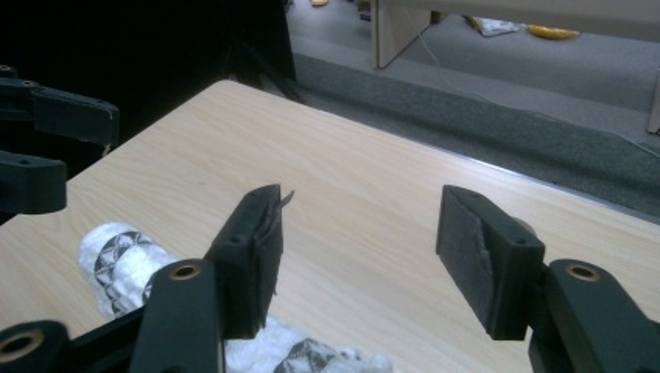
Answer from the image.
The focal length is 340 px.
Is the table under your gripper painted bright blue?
No, the table has a light wood-coloured surface.
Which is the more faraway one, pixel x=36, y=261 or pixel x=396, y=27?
pixel x=396, y=27
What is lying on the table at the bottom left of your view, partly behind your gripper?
It is a white cloth with a dark grey pattern.
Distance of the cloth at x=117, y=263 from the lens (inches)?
approx. 5.8 inches
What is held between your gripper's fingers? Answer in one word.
Nothing
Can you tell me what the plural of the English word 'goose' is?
The plural of 'goose' is 'geese'.
